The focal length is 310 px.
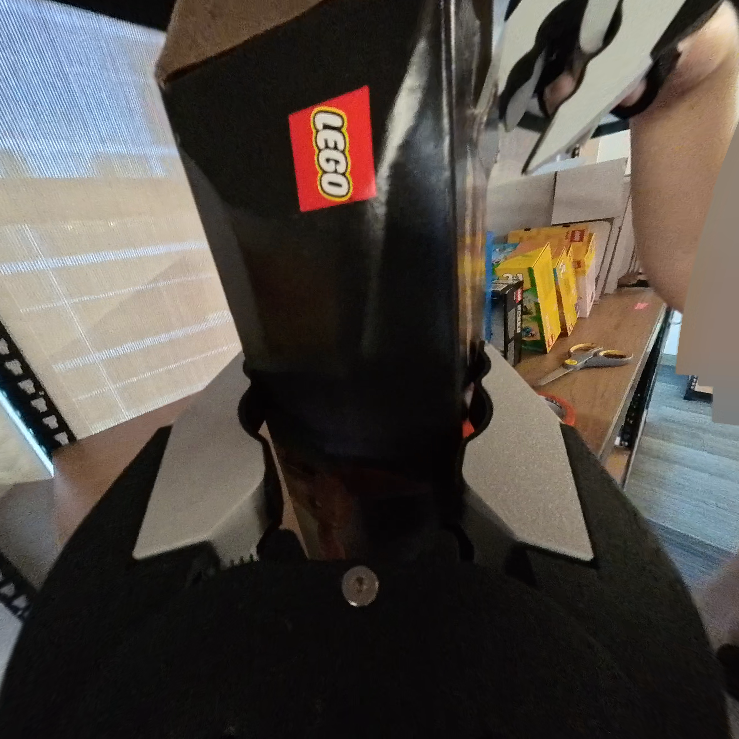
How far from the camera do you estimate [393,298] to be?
0.077 meters

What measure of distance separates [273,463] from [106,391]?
0.586 meters

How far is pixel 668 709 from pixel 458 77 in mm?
107

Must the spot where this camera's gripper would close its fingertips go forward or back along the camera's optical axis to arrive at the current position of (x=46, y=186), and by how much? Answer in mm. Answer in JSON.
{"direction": "forward", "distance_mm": 263}

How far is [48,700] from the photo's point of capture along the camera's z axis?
42mm

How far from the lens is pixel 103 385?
499 millimetres

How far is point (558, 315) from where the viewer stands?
57.6cm

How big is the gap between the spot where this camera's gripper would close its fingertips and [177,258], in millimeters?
542

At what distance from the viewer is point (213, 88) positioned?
0.225 ft

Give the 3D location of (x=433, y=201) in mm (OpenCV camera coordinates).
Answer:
(14, -36, 67)

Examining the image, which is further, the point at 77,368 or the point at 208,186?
the point at 77,368

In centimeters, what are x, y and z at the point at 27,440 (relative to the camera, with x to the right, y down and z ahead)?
(-48.7, 10.1, 44.1)

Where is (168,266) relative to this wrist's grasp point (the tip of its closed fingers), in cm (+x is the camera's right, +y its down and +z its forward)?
(-34.4, -16.3, 37.9)

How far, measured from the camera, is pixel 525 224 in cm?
60.8

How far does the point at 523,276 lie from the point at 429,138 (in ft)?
1.525

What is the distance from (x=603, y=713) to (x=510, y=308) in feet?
1.553

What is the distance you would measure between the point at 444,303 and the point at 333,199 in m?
0.035

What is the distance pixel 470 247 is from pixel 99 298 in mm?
593

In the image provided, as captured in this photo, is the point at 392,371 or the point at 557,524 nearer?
the point at 557,524

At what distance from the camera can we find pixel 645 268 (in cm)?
31.6

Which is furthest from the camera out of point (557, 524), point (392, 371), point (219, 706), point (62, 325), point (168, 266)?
point (168, 266)

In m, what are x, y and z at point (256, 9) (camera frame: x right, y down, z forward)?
(-0.022, -0.071, 0.061)

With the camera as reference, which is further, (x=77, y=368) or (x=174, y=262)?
(x=174, y=262)

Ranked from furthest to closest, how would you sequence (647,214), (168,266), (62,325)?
(168,266), (62,325), (647,214)

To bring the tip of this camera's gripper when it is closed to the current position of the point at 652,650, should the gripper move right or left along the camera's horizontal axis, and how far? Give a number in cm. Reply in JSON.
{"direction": "right", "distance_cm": 4.3}

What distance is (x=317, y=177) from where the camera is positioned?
70 millimetres

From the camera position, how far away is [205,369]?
0.605 metres
